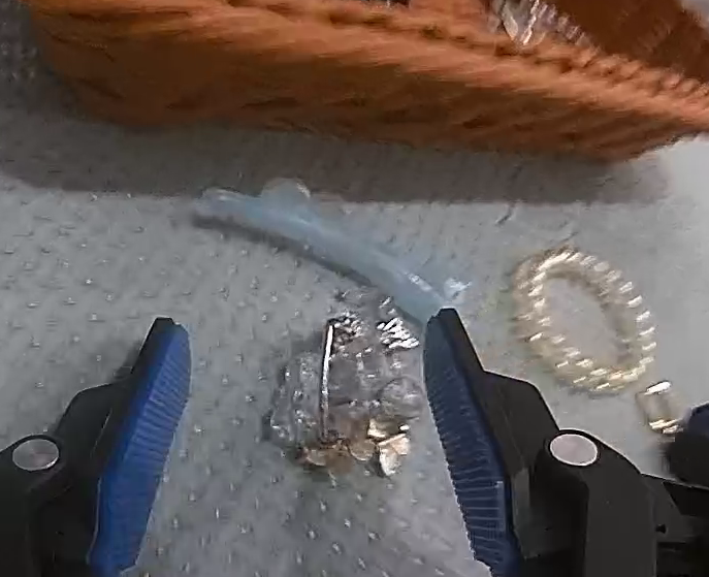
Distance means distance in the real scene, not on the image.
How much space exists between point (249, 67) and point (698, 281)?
0.676ft

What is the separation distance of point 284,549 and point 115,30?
0.342 ft

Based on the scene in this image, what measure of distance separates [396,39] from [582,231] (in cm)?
12.8

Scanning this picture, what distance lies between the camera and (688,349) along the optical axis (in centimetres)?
21.2

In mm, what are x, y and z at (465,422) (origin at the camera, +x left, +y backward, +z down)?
(-17, -97, 21)

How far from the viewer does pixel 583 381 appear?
0.179 metres

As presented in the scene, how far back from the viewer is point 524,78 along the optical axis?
0.461 feet

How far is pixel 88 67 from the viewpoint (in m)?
0.133

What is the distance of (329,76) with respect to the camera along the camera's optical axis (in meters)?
0.140

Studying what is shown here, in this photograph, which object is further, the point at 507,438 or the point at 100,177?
the point at 100,177

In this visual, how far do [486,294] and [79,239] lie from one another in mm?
112

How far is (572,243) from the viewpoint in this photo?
0.213m

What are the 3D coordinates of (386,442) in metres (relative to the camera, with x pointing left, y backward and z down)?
(-0.008, -0.143, 0.036)

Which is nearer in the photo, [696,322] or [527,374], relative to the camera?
[527,374]

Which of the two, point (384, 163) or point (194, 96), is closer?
point (194, 96)

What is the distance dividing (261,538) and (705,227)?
25.2 cm

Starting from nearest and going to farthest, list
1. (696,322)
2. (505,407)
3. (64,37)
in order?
(505,407)
(64,37)
(696,322)

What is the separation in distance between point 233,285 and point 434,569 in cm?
8.1

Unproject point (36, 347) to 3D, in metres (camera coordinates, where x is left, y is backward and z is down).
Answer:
(0.065, -0.119, 0.014)

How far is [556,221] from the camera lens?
21.7 cm

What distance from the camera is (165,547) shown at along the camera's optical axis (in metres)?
0.111

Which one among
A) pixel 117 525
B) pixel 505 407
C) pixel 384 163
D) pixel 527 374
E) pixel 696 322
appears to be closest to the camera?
pixel 117 525

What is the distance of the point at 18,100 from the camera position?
0.147 meters
